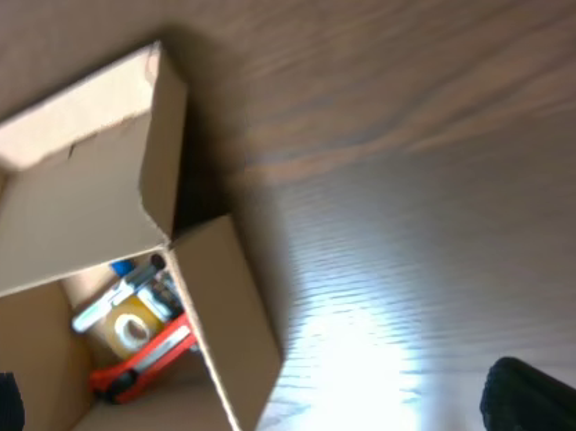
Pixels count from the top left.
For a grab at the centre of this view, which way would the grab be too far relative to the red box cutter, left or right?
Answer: right
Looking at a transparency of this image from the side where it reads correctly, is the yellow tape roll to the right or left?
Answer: left
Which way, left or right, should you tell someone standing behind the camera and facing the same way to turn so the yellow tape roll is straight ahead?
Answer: left
